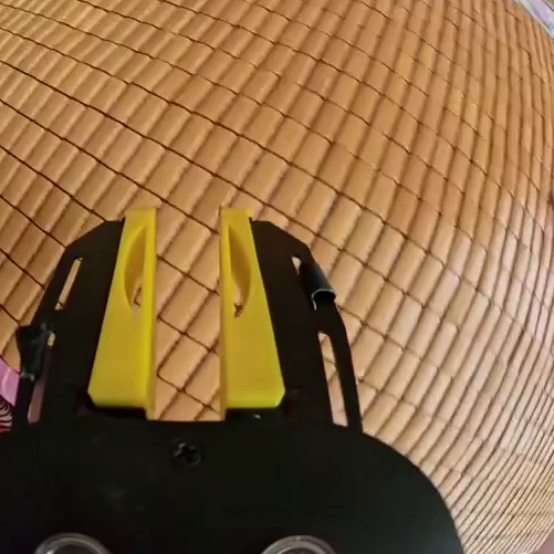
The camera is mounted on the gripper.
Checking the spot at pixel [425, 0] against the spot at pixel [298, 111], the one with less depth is the spot at pixel [298, 111].
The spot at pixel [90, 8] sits 218 millimeters from the camera.
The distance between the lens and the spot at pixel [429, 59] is 295 millimeters.
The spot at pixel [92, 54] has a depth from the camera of 221 millimeters.
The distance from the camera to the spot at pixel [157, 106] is 236 millimeters.
